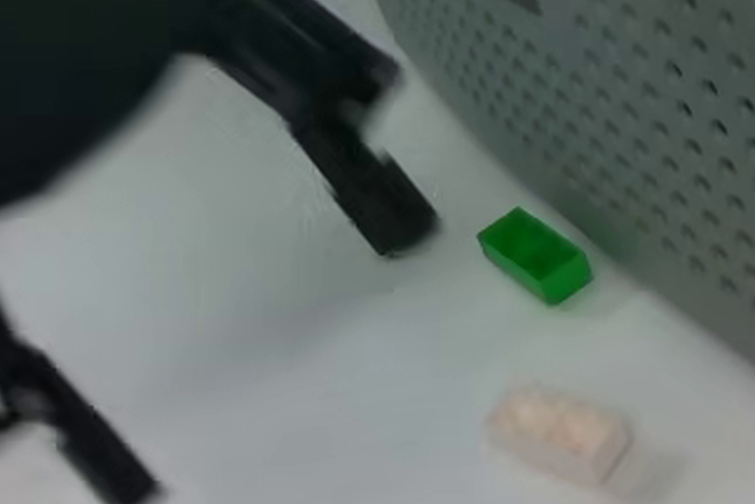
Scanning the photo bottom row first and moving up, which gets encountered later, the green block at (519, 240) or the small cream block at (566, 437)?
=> the green block
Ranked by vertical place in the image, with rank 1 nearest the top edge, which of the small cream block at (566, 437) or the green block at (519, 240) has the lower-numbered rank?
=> the green block
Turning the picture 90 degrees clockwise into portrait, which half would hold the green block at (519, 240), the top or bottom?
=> bottom
